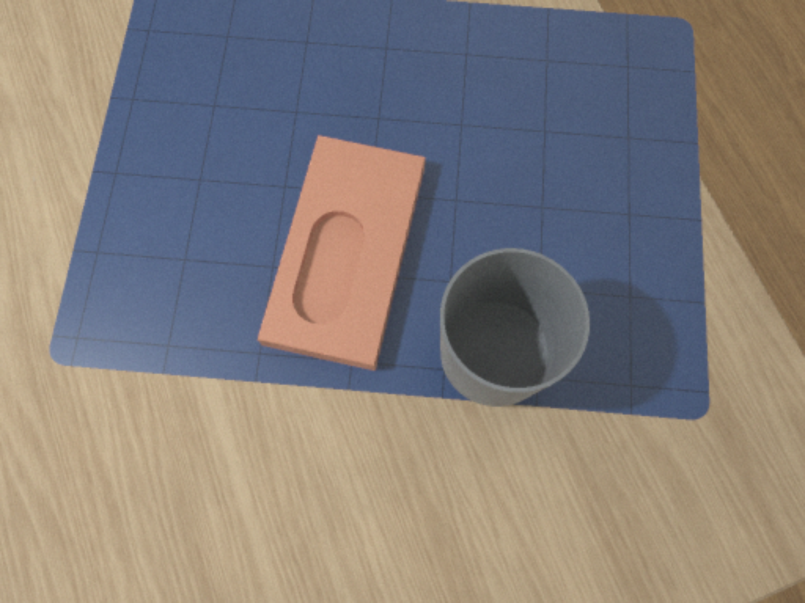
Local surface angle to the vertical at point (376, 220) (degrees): 90
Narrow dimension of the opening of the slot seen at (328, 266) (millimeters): 30
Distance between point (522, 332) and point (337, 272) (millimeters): 107
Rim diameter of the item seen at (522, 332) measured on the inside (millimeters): 64
